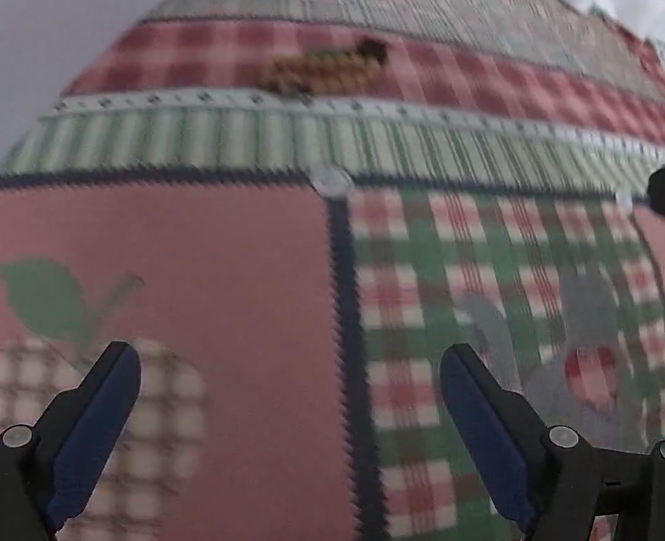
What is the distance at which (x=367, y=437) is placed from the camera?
17.4cm

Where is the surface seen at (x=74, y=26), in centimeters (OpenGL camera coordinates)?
(-16.4, 15.6, -20.4)

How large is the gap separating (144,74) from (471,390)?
0.271 metres

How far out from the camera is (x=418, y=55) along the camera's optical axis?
31.1cm

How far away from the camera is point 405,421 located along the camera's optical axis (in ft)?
0.594

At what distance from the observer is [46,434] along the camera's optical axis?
66 millimetres

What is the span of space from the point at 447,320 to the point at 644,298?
0.172 meters

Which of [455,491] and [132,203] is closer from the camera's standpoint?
[455,491]

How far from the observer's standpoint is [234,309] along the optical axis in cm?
19.0

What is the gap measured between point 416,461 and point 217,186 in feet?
0.551

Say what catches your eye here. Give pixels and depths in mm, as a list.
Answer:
- patchwork quilt (430, 260): 223 mm
- checked apple (156, 432): 157 mm

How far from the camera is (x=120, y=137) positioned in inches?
8.61

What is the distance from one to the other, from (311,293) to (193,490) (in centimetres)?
10.4

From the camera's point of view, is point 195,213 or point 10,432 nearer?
point 10,432

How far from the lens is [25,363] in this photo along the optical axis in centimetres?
15.4

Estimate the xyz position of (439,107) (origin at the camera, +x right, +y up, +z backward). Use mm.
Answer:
(79, 115, -285)

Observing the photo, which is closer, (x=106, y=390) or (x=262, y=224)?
(x=106, y=390)

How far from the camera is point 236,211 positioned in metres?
0.213
